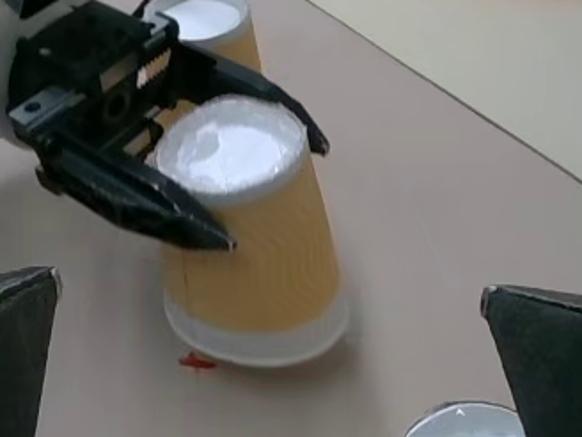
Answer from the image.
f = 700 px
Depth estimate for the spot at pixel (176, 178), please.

Roughly 24.7 centimeters.

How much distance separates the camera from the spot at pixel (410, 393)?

Roughly 29.3 centimeters.

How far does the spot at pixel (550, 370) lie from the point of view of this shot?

Roughly 8.7 centimeters.

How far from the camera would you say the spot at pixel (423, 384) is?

Roughly 29.6 centimeters.

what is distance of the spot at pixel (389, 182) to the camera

Roughly 38.2 centimeters.

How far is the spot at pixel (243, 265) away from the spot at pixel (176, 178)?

Roughly 4.2 centimeters.

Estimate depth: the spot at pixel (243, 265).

Roughly 26.2 centimeters.

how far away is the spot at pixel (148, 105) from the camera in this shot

Roughly 29.2 centimeters.

